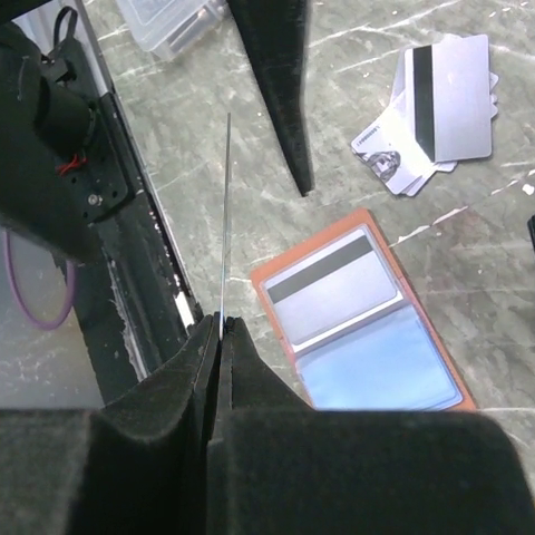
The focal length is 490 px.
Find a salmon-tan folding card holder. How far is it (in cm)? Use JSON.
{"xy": [362, 344], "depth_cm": 34.3}
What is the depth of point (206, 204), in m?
0.42
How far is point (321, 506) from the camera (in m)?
0.03
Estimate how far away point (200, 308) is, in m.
0.41
